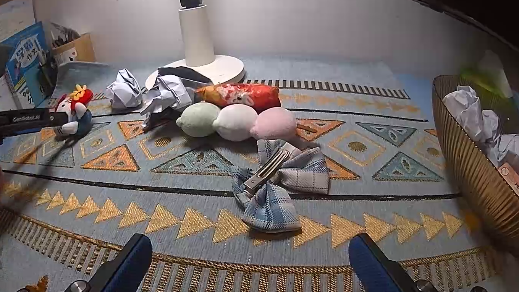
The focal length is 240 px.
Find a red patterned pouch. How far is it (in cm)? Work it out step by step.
Pixel: (239, 96)
Opposite edges: (195, 92), (279, 99)
Size in the image = sqrt((279 - 195)^2 + (99 - 92)^2) = 84 px
Actual size: about 8.4 cm
Distance = focal length * actual size / size in the image = 240 * 8.4 / 84 = 24.0 cm
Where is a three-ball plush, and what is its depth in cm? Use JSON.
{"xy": [235, 122], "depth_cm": 20.5}
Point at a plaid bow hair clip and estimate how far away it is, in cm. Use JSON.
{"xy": [277, 184], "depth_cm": 17.8}
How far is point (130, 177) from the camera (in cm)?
20.0
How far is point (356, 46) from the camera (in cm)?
35.3
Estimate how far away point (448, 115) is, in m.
0.12
